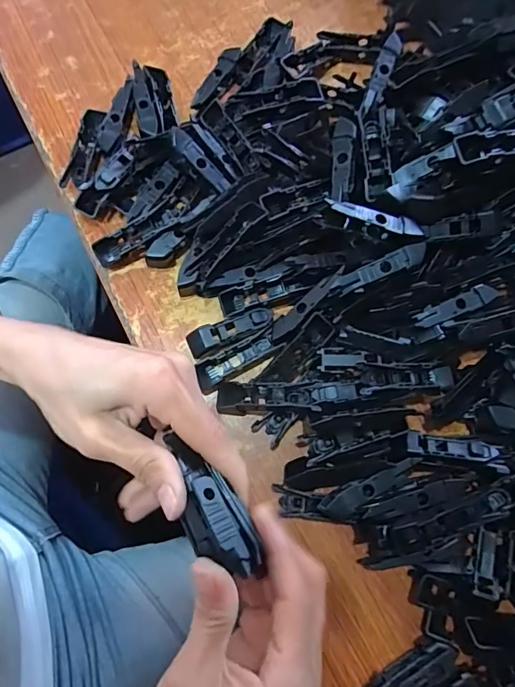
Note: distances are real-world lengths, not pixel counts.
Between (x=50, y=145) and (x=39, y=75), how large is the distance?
0.064m

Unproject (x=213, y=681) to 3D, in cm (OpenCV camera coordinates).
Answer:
(-1.8, 14.0, 18.6)

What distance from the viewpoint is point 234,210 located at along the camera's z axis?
0.319m

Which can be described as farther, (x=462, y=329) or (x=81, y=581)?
(x=81, y=581)

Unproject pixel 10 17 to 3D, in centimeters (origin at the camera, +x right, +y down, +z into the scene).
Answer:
(-20.5, -26.9, 38.0)

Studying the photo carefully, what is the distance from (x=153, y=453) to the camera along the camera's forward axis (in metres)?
0.208

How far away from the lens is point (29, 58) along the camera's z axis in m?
0.373

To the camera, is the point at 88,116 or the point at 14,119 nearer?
the point at 88,116

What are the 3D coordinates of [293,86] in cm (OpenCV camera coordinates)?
(2.6, -18.9, 34.8)

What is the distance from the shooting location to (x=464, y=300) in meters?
0.313

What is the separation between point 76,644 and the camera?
1.139ft

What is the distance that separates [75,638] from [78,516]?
335mm

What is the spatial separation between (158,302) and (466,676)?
0.298m

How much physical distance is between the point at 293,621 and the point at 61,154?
353 mm

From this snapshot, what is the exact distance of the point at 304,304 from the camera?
31.3cm

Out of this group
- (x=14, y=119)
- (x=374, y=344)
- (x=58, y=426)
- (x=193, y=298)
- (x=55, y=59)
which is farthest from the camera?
(x=14, y=119)

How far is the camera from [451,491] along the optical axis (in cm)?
27.9

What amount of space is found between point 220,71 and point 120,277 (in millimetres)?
182

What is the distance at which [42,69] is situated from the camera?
37.1 centimetres

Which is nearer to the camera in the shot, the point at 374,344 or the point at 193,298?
the point at 374,344

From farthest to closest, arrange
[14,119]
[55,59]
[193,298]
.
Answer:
[14,119] → [55,59] → [193,298]

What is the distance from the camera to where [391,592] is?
295mm

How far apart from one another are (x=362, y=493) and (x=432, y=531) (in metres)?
0.046
